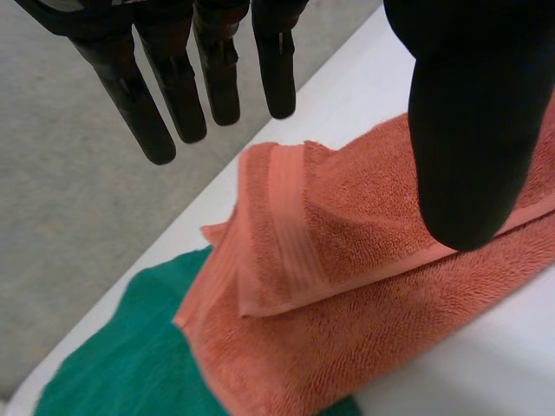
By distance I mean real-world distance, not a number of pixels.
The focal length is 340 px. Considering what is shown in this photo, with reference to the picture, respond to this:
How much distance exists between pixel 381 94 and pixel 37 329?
2.192 feet

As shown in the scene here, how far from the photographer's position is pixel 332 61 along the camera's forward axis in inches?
29.64

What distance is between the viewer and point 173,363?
0.290 m

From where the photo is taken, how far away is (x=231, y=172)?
2.110 ft

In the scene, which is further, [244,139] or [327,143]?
[244,139]

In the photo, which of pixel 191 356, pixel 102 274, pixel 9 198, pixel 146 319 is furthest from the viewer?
pixel 102 274

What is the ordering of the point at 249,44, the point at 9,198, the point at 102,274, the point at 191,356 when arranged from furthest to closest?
1. the point at 249,44
2. the point at 102,274
3. the point at 9,198
4. the point at 191,356

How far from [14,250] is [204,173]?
34.4 cm

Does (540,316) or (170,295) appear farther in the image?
(170,295)

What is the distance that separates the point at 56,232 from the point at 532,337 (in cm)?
65.1

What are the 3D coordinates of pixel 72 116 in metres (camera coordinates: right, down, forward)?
(-0.346, -0.159, 0.567)

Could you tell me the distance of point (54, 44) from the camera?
1.784 ft

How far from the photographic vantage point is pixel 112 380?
324 millimetres

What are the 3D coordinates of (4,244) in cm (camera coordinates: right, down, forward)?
(-44.1, 5.5, 54.4)

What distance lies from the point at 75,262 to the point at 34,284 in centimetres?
6.9

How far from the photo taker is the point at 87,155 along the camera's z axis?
585mm

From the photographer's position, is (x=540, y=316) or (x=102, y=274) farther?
(x=102, y=274)

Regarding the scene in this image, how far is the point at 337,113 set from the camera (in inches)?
19.45

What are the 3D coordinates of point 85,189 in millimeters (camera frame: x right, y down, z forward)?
(-337, -38, 590)

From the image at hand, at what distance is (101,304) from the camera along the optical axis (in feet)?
1.960

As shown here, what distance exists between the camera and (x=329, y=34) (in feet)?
2.606

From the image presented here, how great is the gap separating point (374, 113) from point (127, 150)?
17.31 inches

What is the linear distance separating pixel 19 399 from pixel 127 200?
351 millimetres
